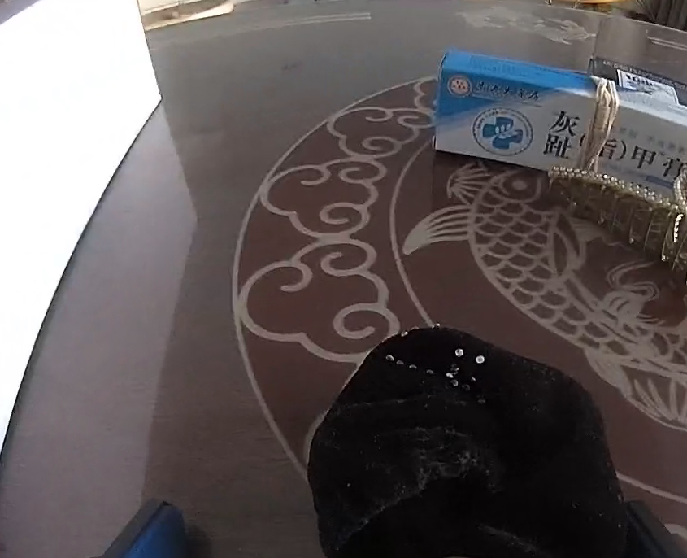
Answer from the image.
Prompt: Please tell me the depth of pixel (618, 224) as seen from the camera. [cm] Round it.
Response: 17 cm.

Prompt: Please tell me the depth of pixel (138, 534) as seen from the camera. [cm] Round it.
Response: 9 cm.

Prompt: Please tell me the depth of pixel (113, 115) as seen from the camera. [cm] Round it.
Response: 22 cm.

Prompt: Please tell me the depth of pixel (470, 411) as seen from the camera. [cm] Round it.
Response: 9 cm.

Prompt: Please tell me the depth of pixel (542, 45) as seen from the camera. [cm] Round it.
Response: 31 cm.

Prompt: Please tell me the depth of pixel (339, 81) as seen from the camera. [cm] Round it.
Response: 27 cm.

